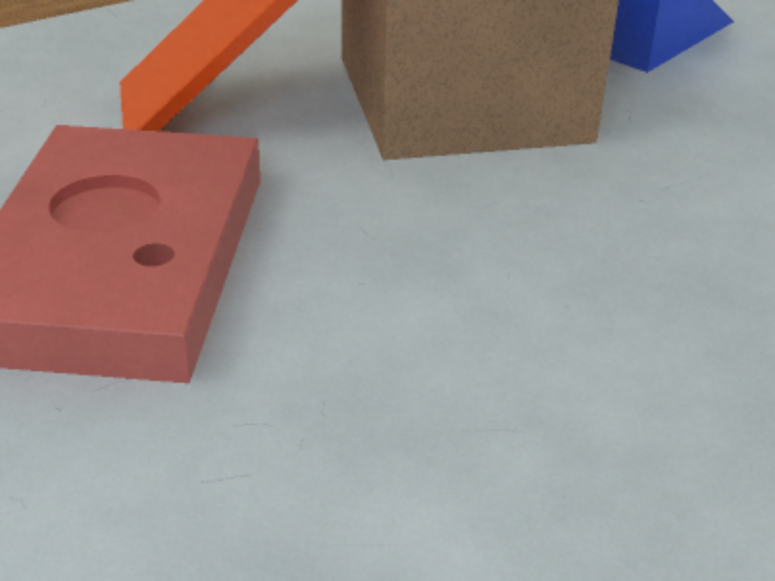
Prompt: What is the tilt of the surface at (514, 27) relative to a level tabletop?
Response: 90 deg.

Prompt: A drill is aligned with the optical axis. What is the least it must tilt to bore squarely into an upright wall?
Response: 35 deg.

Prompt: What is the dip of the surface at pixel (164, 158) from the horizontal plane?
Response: 0 deg.

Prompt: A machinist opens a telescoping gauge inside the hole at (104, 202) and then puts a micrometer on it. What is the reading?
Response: 1.2 in.

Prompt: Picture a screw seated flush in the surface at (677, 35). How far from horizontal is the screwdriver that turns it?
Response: 0 deg.

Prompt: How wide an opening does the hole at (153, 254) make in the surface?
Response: 0.4 in.

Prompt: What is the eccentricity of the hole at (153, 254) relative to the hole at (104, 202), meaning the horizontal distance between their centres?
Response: 1.2 in.

